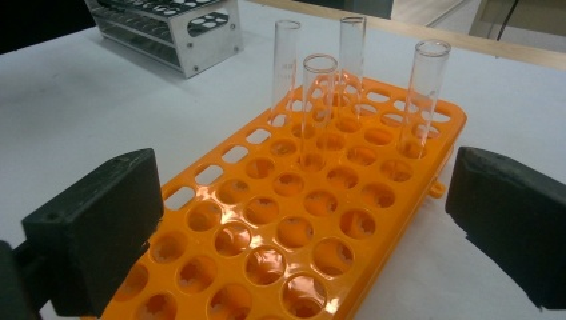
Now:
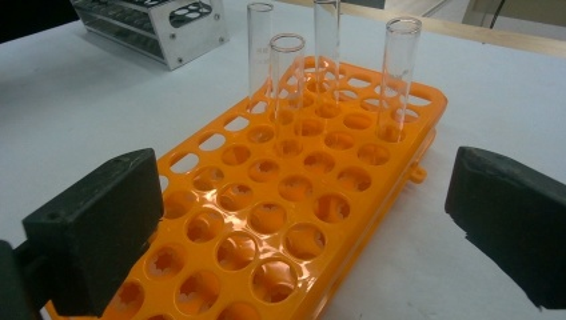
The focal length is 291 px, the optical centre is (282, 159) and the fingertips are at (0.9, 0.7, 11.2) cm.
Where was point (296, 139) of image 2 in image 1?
[319, 153]
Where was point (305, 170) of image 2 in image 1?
[329, 184]
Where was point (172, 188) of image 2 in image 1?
[198, 200]
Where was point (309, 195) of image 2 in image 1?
[333, 210]
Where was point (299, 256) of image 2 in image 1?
[327, 272]
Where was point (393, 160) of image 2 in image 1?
[416, 177]
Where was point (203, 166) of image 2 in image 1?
[227, 178]
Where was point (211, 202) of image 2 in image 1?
[237, 214]
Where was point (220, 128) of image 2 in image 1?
[243, 140]
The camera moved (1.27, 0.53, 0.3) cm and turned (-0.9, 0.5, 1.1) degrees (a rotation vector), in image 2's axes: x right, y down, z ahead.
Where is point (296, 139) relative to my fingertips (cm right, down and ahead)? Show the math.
Match in image 1: (319, 153)
Lens distortion: small
With the camera's turn undone = (319, 153) rotated by (0.9, -0.5, -1.1) degrees = (316, 148)
Shift in x = 316 - 296 = 20 px
Pixels from centre = 316 - 282 = 34 px
Depth = (focal length × move right - pixels from centre × move ahead) / shift = (291 × 1.27 - 34 × 0.3) / 20 = (369.57 - 10.2) / 20 = 359.37 / 20 = 18.0 cm
Right of the camera = (x - centre x) × depth / focal length = (296 - 282) × 18.0 / 291 = 0.9 cm
Down from the camera = (y - centre y) × depth / focal length = (139 - 159) × 18.0 / 291 = -1.2 cm
From the fingertips = (right, down, depth) - fingertips = (0.9, -1.2, 18.0) - (0.9, 0.7, 11.2) = (0.0, -1.9, 6.8) cm
If I closed now, would that point be between the fingertips? no
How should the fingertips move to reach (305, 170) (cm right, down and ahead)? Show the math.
Match in image 1: (329, 184)
Lens distortion: small
With the camera's turn undone = (329, 184) rotated by (0.9, -0.5, -1.1) degrees = (327, 178)
Shift in x = 327 - 305 = 22 px
Pixels from centre = 327 - 282 = 45 px
Depth = (focal length × move right - pixels from centre × move ahead) / shift = (291 × 1.27 - 45 × 0.3) / 22 = (369.57 - 13.5) / 22 = 356.07 / 22 = 16.2 cm
Right of the camera = (x - centre x) × depth / focal length = (305 - 282) × 16.2 / 291 = 1.3 cm
Down from the camera = (y - centre y) × depth / focal length = (170 - 159) × 16.2 / 291 = 0.6 cm
From the fingertips = (right, down, depth) - fingertips = (1.3, 0.6, 16.2) - (0.9, 0.7, 11.2) = (0.4, -0.1, 5.0) cm
If I closed now, would that point be between the fingertips? no
